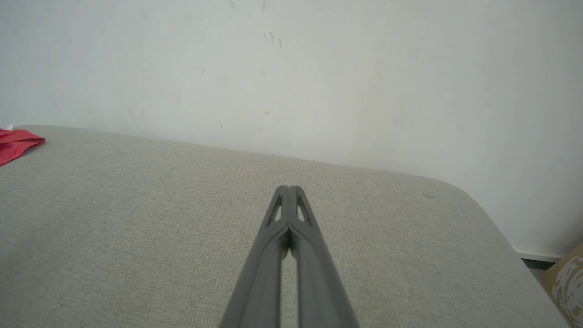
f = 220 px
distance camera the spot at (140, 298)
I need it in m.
0.204
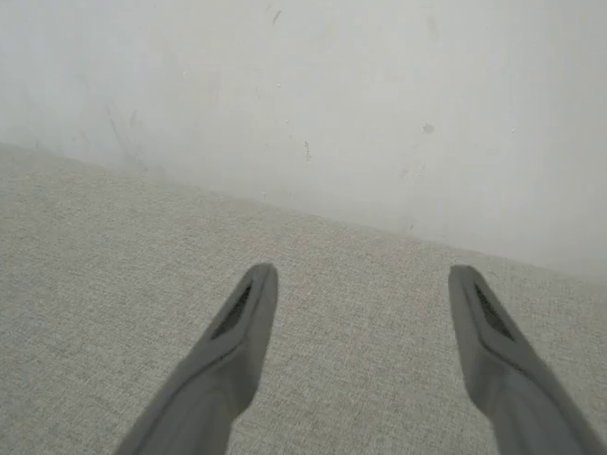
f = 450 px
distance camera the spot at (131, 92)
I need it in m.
0.549
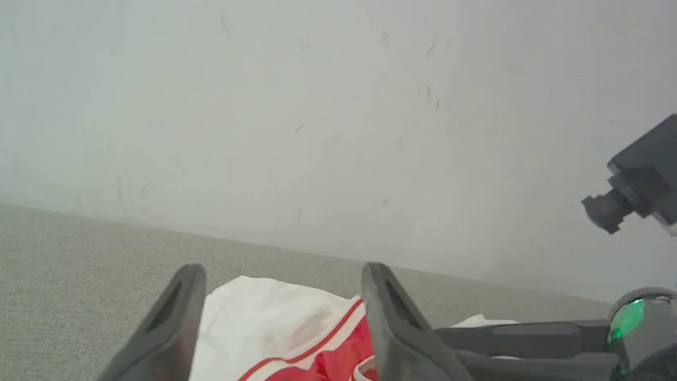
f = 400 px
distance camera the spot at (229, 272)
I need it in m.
0.383
